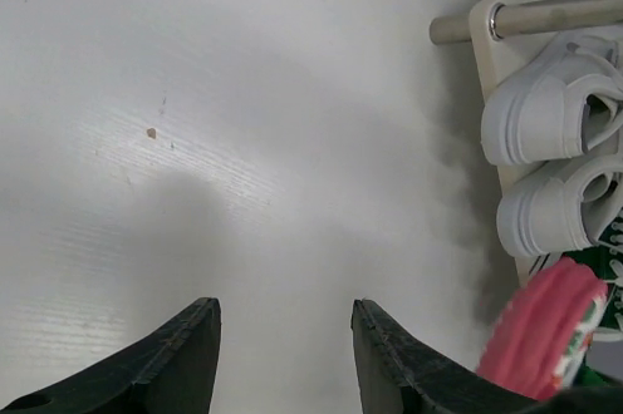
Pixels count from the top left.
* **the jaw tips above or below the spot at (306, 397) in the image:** above
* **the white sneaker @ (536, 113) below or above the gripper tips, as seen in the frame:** above
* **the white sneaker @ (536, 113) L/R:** right
